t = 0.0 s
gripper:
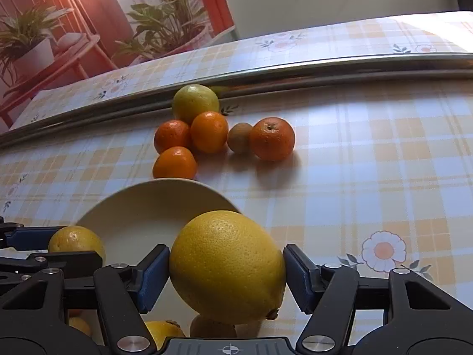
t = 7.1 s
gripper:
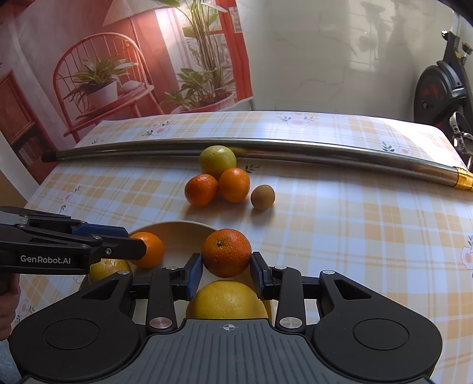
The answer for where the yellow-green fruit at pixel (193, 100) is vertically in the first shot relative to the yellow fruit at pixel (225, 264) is up.
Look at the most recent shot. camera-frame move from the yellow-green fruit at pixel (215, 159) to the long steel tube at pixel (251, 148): 2 inches right, 1 inch up and 1 inch forward
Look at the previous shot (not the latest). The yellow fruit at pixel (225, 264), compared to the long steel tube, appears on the right side in the image.
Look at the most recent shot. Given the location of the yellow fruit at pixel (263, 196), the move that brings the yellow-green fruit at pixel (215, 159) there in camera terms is 2 inches right, 2 inches down and 1 inch back.
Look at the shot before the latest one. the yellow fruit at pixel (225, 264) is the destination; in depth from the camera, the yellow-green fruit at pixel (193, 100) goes closer
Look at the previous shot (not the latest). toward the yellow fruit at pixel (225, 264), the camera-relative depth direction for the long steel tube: closer
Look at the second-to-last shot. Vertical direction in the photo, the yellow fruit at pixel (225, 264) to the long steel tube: up.
